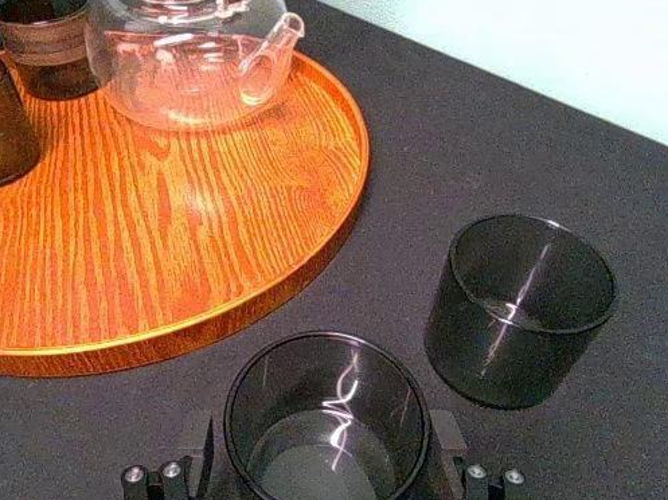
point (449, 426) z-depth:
170 mm
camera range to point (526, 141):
379 mm
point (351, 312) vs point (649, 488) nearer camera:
point (649, 488)
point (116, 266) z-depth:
278 mm
